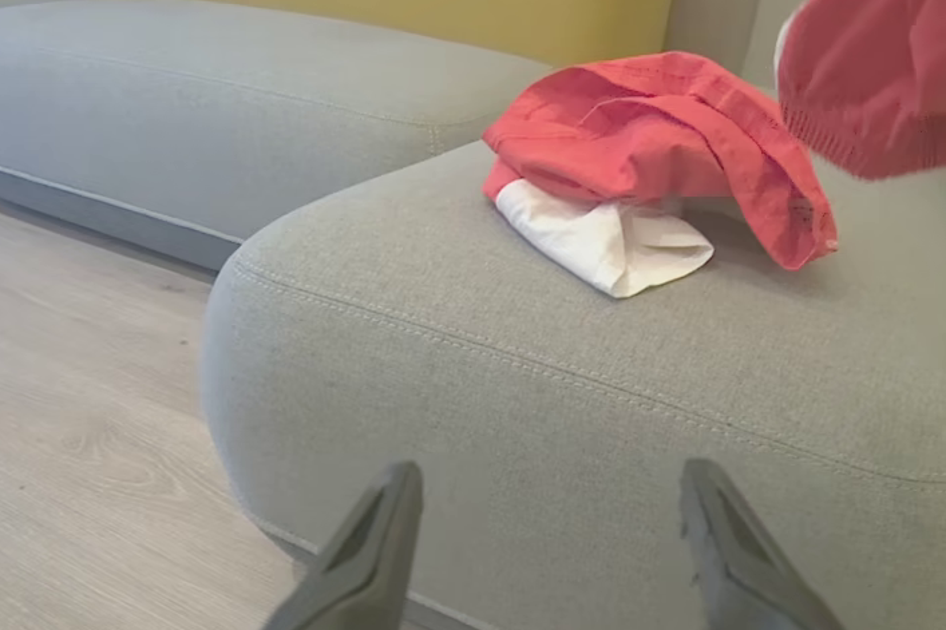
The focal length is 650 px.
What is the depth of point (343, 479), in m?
0.471
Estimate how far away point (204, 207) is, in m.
1.015
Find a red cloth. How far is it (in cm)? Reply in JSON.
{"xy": [648, 129], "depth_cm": 41.8}
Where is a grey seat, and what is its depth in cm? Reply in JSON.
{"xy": [244, 105], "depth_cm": 91.2}
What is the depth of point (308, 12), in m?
1.434
